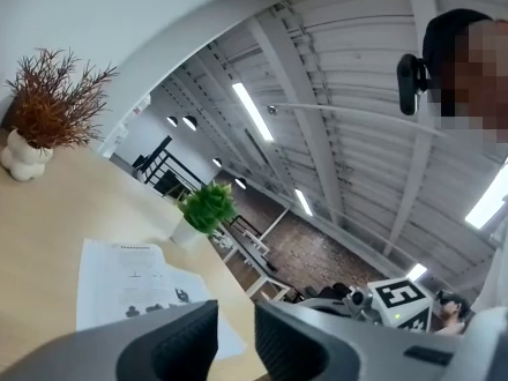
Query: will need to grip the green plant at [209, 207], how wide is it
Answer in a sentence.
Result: The green plant at [209, 207] measures 19.6 centimeters across.
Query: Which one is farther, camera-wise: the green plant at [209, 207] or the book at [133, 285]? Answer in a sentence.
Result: Out of the green plant at [209, 207] and the book at [133, 285], the one further from the camera is the green plant.
